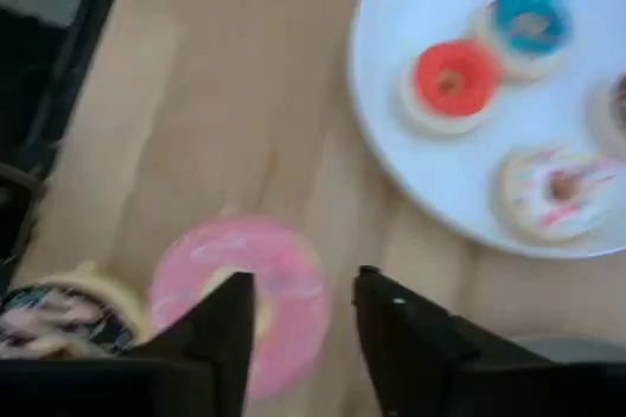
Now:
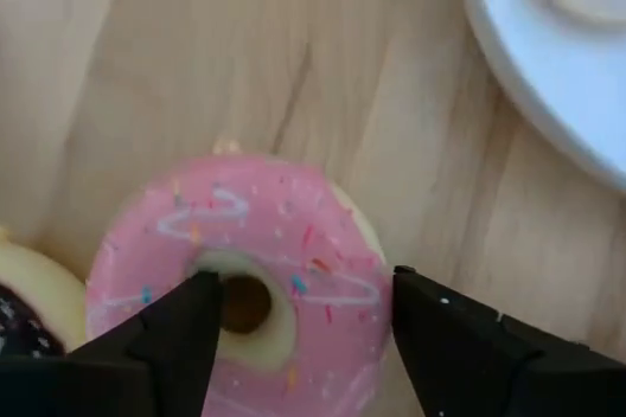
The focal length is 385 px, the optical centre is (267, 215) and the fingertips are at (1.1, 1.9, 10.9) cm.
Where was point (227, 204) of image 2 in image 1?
[233, 240]
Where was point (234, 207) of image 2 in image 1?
[237, 242]
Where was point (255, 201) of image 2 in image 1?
[250, 239]
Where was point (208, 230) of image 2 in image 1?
[222, 254]
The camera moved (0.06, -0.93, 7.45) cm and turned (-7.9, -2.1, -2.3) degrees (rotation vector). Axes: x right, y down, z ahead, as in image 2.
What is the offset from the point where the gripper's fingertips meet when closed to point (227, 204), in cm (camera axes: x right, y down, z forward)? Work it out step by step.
Same point in image 1: (233, 240)
Lens distortion: small
With the camera's turn undone = (233, 240) rotated by (7.9, 2.1, 2.3) degrees = (247, 186)
Shift in x = 247 - 227 = 20 px
Pixels from centre = 247 - 267 = -20 px
Depth = (focal length · move right - pixels from centre · move ahead) / shift = (385 · 0.06 - (-20) · 7.45) / 20 = (23.1 - (-149)) / 20 = 172.1 / 20 = 8.6 cm
Right of the camera = (x - centre x) · depth / focal length = (227 - 267) · 8.6 / 385 = -0.9 cm
Down from the camera = (y - centre y) · depth / focal length = (204 - 215) · 8.6 / 385 = -0.2 cm
Offset = (right, down, depth) - fingertips = (-0.9, -0.2, 8.6) - (1.1, 1.9, 10.9) = (-2.0, -2.1, -2.3) cm
Would the fingertips close on that exact spot? no
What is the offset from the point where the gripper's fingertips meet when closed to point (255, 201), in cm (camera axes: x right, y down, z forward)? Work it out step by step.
Same point in image 1: (250, 239)
Lens distortion: small
With the camera's turn undone = (250, 239) rotated by (7.9, 2.1, 2.3) degrees = (264, 185)
Shift in y = 185 - 201 = -16 px
Pixels from centre = 185 - 215 = -30 px
Depth = (focal length · move down - pixels from centre · move ahead) / shift = (385 · (-0.93) - (-30) · 7.45) / (-16) = (-358.05 - (-223.5)) / (-16) = -134.55 / (-16) = 8.4 cm
Right of the camera = (x - centre x) · depth / focal length = (255 - 267) · 8.4 / 385 = -0.3 cm
Down from the camera = (y - centre y) · depth / focal length = (201 - 215) · 8.4 / 385 = -0.3 cm
Offset = (right, down, depth) - fingertips = (-0.3, -0.3, 8.4) - (1.1, 1.9, 10.9) = (-1.4, -2.2, -2.5) cm
Would the fingertips close on that exact spot? no
